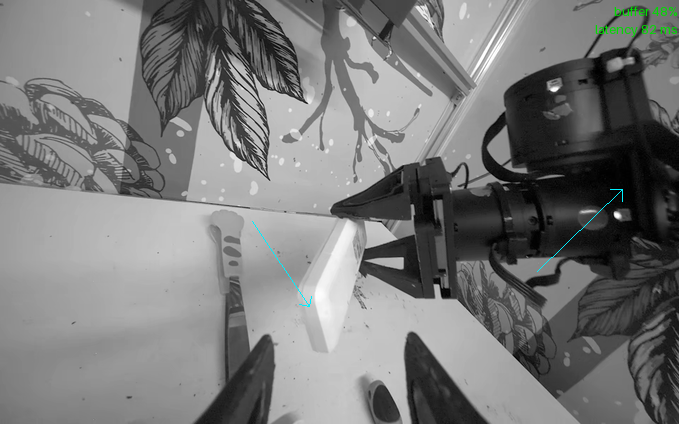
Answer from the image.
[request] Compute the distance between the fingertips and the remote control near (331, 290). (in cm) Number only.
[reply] 6
